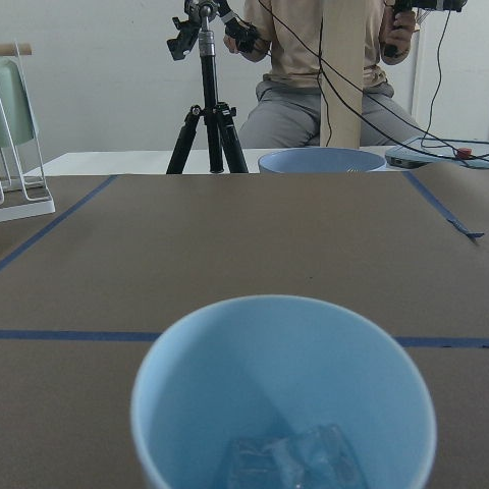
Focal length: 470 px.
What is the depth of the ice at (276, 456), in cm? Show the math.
Actual size ≈ 5.2 cm
Endpoints: (226, 456), (355, 456)
Size in pixels = 355 − 226 = 129 px
Distance = focal length × actual size / size in pixels = 470 × 5.2 / 129 = 18.9 cm
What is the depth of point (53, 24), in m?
2.292
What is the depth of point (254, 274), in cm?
37.1
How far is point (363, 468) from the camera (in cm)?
17.0
